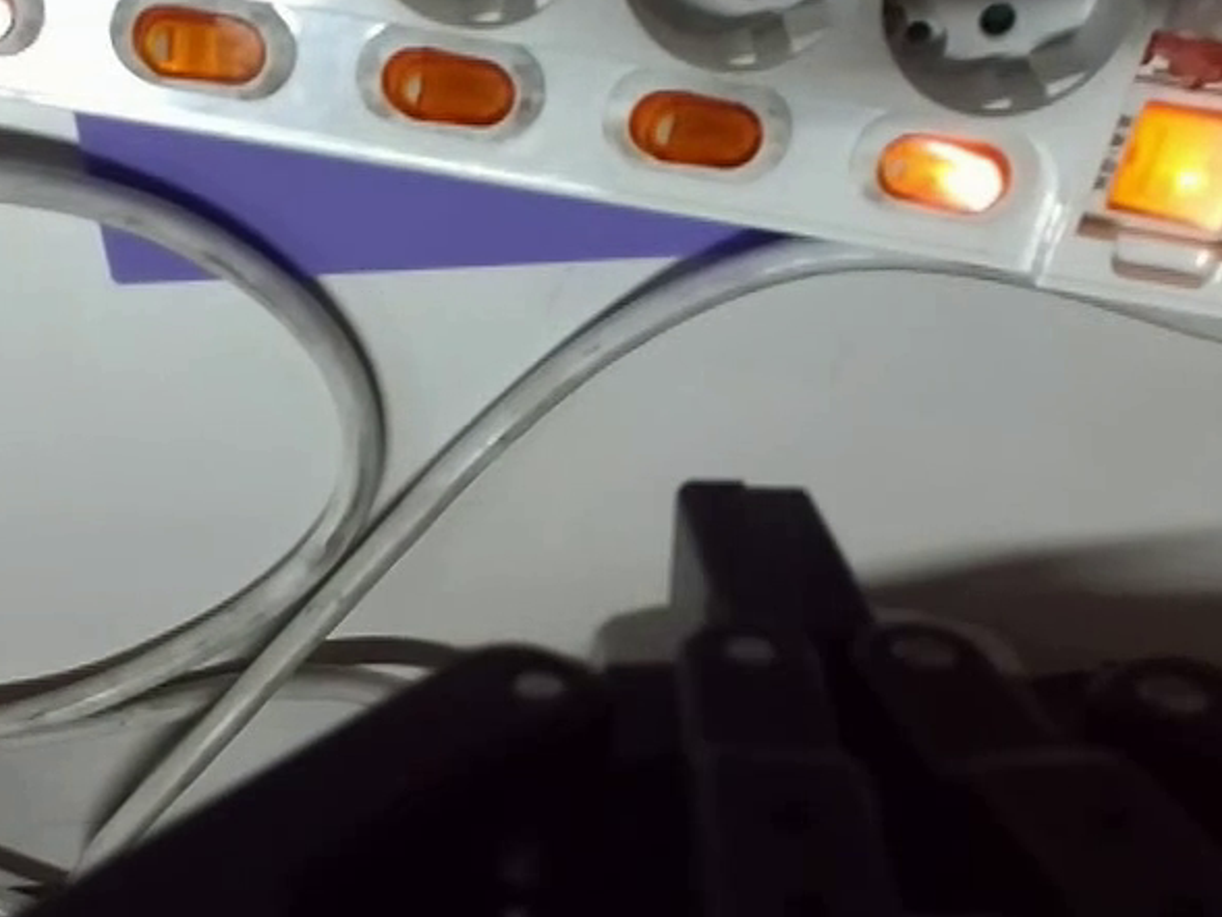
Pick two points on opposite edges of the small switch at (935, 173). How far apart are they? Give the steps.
Physical size ≈ 2.3 cm
Edges: (876, 164), (1009, 185)
Size in the image = √((1009 − 876)² + (185 − 164)²) = 135 px
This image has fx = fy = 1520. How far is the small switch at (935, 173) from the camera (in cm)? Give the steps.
Distance from the camera = focal length × physical size ÷ size in the image = 1520 × 2.3 ÷ 135 = 25.9 cm
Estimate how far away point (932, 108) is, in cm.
24.8
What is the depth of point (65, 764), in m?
0.389
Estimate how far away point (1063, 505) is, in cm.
33.0
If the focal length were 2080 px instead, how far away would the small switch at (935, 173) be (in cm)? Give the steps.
Distance from the camera = focal length × physical size ÷ size in the image = 2080 × 2.3 ÷ 135 = 35.4 cm
